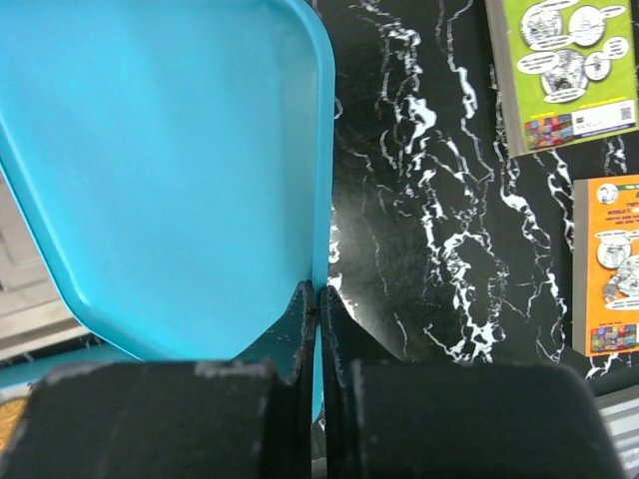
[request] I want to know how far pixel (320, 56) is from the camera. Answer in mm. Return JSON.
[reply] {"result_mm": 112}
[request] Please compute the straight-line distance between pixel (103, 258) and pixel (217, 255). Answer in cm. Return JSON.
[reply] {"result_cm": 8.3}
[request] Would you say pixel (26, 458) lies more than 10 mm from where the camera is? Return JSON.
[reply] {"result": true}
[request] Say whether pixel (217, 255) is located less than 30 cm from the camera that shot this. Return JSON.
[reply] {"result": true}
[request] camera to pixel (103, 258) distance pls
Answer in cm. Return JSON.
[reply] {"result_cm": 20.8}
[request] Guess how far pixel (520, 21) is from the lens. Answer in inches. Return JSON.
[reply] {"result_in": 14.9}
